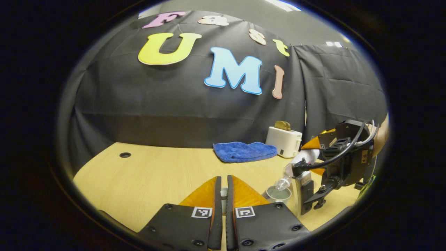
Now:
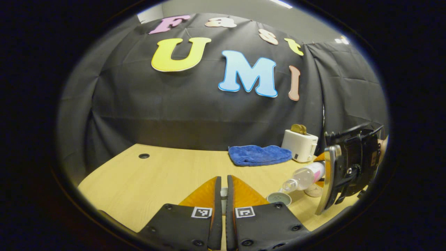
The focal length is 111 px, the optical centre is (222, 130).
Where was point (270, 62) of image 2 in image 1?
[256, 60]
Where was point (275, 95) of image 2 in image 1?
[260, 93]
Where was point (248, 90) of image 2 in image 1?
[233, 86]
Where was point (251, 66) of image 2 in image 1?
[238, 63]
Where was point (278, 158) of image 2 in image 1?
[264, 153]
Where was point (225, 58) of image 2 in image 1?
[213, 55]
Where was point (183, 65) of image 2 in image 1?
[170, 59]
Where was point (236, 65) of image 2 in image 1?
[223, 62]
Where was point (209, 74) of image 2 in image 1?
[196, 70]
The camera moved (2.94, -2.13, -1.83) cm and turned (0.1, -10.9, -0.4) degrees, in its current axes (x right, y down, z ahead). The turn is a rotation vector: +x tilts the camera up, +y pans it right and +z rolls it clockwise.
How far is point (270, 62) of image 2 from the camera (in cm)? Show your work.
Same point in image 1: (256, 60)
Lens distortion: too large to triangulate
Depth ~ 57.8 cm
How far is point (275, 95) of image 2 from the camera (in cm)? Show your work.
Same point in image 1: (260, 93)
Lens distortion: too large to triangulate
Depth ~ 62.9 cm
